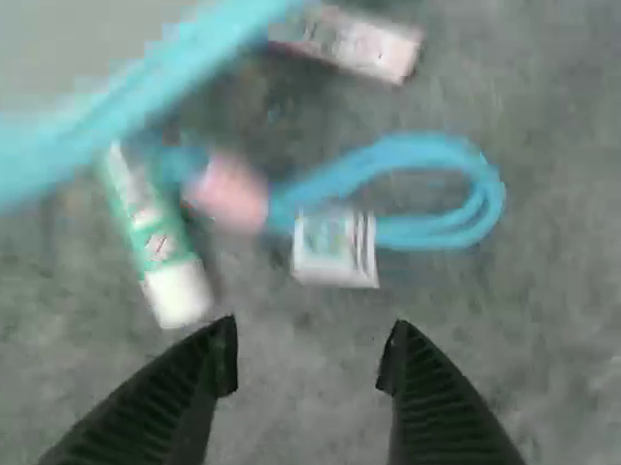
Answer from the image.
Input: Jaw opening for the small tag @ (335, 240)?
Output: 1.3 inches
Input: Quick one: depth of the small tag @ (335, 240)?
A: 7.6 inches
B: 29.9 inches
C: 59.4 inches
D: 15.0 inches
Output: A
